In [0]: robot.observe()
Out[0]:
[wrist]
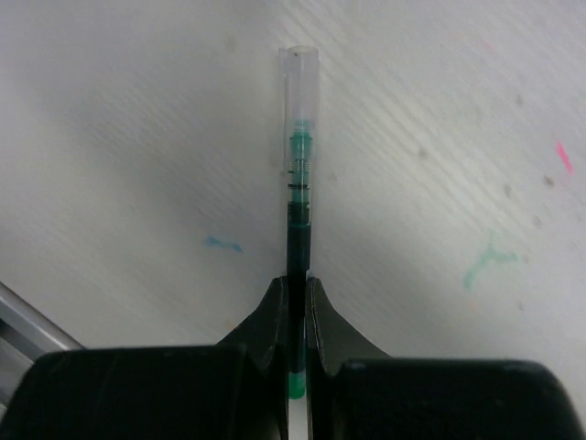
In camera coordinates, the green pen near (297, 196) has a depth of 14.1 cm.
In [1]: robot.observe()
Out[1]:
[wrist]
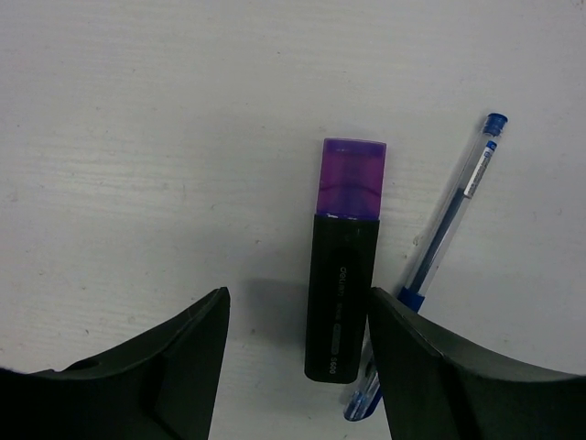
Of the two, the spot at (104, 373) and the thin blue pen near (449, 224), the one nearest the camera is the spot at (104, 373).
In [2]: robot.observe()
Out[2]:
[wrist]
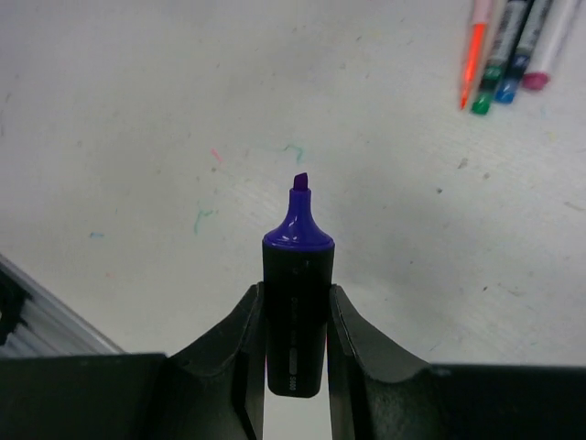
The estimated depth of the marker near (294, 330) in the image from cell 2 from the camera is 14.1 cm.
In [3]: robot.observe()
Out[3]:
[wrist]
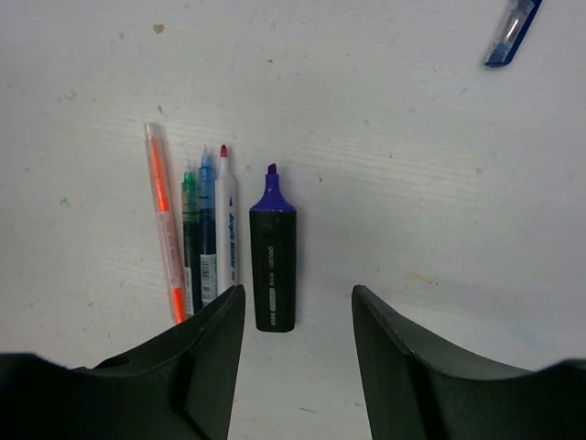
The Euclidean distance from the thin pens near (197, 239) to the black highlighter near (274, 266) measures 5.1 cm.
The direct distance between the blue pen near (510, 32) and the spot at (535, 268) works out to 13.0 cm.
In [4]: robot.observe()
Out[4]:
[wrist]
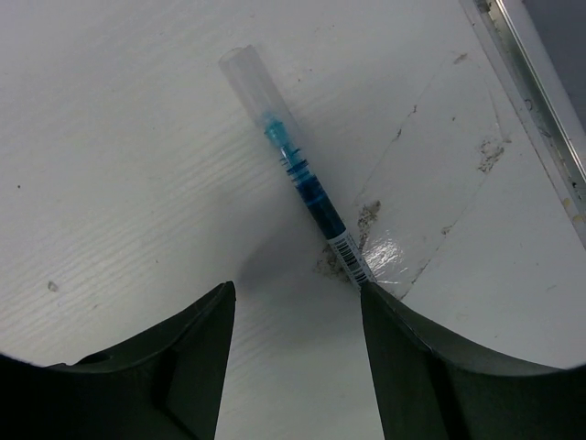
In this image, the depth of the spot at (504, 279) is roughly 16.7 cm.
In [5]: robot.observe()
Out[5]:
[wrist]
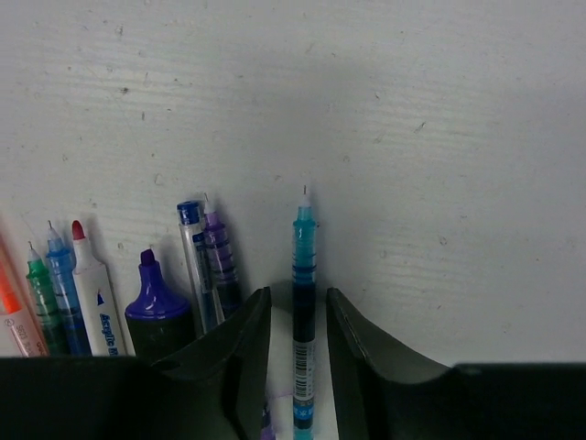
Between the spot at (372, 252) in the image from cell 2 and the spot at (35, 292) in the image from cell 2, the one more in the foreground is the spot at (372, 252) in the image from cell 2.
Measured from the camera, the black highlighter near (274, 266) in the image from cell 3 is 20.5 cm away.
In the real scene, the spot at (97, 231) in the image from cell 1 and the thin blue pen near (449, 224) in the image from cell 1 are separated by 15.9 cm, point to point.
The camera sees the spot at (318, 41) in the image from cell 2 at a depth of 23.1 cm.
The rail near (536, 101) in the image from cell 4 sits 15.6 cm from the camera.
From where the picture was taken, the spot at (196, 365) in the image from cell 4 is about 9.4 cm away.
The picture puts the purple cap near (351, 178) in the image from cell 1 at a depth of 14.8 cm.
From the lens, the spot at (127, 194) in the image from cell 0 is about 15.2 cm away.
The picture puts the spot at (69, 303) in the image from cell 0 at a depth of 16.3 cm.
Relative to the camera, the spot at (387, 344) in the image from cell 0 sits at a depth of 15.6 cm.
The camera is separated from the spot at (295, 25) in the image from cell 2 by 23.4 cm.
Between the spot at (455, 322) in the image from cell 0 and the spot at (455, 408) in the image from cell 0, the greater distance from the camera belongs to the spot at (455, 322) in the image from cell 0.
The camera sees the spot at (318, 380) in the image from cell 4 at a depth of 17.2 cm.
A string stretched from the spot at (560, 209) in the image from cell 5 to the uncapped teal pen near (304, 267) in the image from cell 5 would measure 10.0 cm.
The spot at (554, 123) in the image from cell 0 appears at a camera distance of 13.6 cm.
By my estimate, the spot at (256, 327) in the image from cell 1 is 16.5 cm from the camera.
